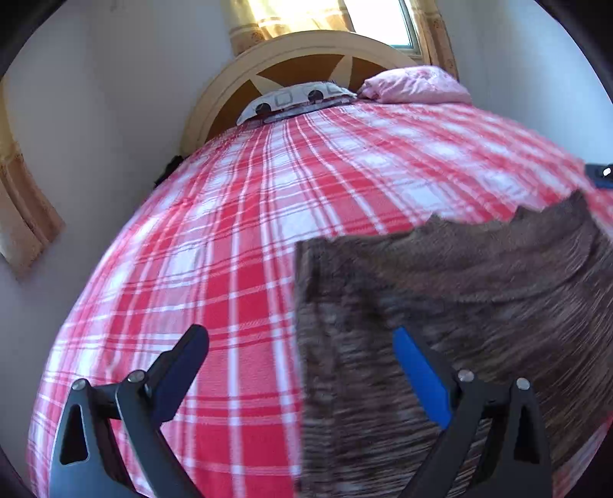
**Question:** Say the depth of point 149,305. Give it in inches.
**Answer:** 9.1 inches

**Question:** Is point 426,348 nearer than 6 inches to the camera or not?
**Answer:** yes

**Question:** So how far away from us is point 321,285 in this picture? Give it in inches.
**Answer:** 6.6 inches

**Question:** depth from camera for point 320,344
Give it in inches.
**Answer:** 5.7 inches

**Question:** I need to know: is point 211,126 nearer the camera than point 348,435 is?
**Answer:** no

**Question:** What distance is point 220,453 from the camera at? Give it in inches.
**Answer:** 4.2 inches

